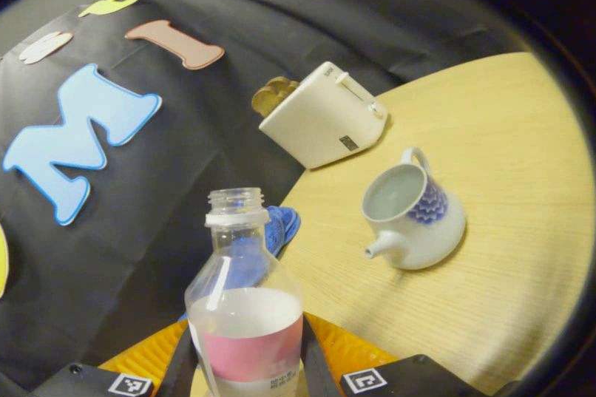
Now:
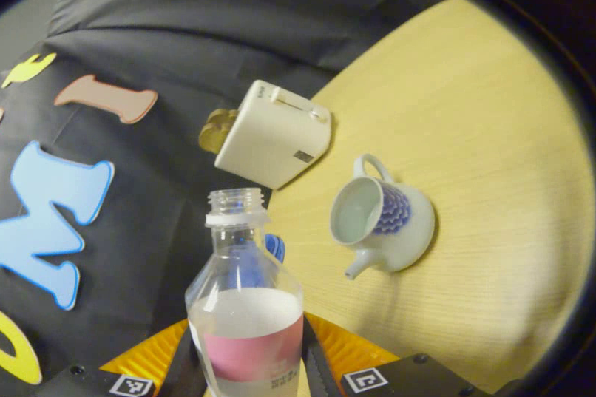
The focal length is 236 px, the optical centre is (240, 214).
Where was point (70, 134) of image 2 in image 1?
[130, 65]
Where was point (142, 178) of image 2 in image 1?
[184, 119]
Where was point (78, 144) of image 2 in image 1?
[134, 74]
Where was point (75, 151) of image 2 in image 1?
[130, 79]
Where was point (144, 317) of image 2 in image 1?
[136, 254]
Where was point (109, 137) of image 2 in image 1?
[165, 76]
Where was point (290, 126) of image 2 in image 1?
[346, 111]
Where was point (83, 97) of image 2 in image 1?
[154, 36]
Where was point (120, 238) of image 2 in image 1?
[145, 168]
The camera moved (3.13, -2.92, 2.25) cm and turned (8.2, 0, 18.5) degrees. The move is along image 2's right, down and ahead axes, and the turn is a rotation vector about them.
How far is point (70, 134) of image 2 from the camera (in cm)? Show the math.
Same point in image 1: (130, 65)
Lens distortion: too large to triangulate
Depth by eye ≈ 42.5 cm
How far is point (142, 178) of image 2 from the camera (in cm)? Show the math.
Same point in image 1: (184, 119)
Lens distortion: too large to triangulate
Depth by eye ≈ 46.0 cm
